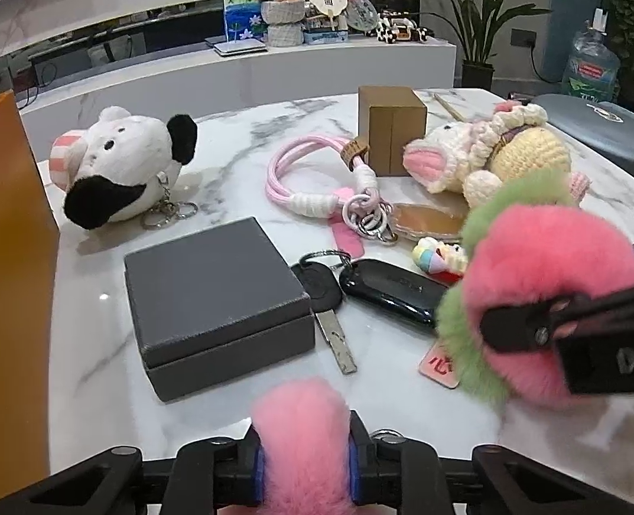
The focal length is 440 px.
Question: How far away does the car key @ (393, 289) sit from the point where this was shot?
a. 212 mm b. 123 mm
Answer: a. 212 mm

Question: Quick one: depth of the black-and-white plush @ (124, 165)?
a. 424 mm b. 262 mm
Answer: b. 262 mm

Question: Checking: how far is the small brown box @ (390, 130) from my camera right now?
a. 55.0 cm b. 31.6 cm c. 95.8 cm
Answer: b. 31.6 cm

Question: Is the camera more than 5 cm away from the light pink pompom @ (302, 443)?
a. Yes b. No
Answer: a. Yes

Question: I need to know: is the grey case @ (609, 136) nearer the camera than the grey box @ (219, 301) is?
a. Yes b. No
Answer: b. No

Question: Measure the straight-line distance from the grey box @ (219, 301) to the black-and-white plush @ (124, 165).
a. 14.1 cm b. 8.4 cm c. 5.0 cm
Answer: a. 14.1 cm

